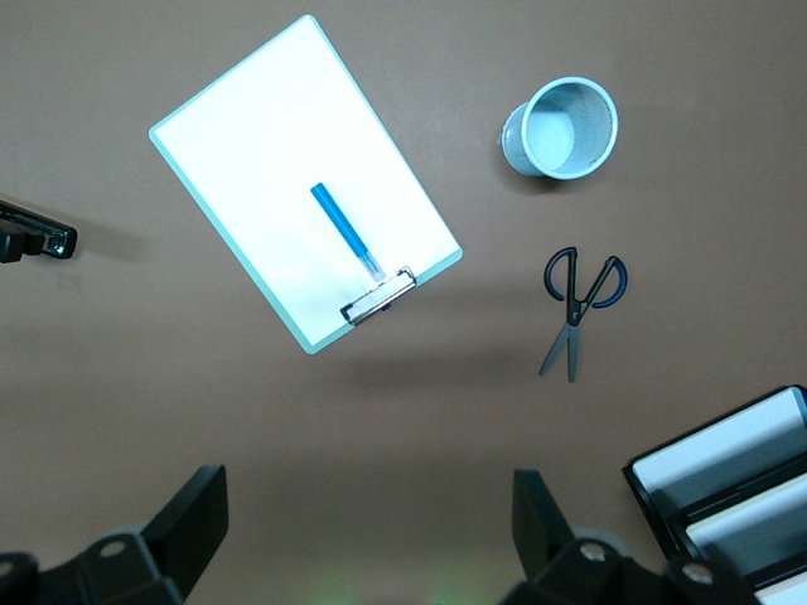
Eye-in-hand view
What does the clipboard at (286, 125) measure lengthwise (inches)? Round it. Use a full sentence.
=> At its longest, the clipboard at (286, 125) measures roughly 12 in.
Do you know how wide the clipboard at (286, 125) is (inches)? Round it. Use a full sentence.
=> The estimated width of the clipboard at (286, 125) is 9 in.
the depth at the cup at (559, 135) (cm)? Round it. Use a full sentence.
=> In this image, the depth of the cup at (559, 135) is roughly 53 cm.
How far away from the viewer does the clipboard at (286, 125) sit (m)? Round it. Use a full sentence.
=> In this image, the depth of the clipboard at (286, 125) is roughly 0.53 m.
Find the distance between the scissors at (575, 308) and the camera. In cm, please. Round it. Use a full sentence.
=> Relative to the camera, the scissors at (575, 308) sits at a depth of 58 cm.
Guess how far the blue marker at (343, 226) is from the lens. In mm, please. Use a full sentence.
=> In this image, the depth of the blue marker at (343, 226) is roughly 543 mm.
